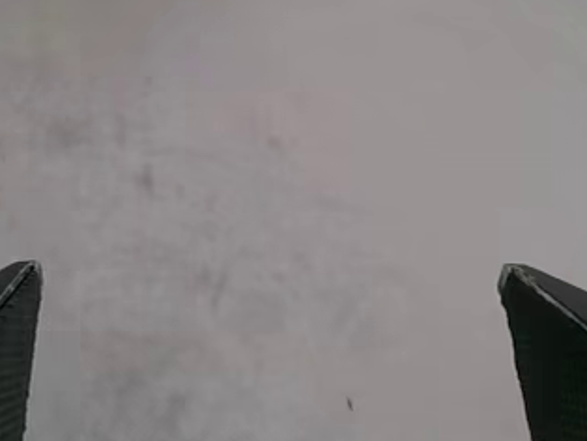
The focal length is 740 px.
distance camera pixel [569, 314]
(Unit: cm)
9.3cm
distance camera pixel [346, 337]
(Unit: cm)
18.8cm
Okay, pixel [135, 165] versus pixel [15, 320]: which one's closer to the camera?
Pixel [15, 320]
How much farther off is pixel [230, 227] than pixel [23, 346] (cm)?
9.6cm
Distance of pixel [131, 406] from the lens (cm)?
16.1cm
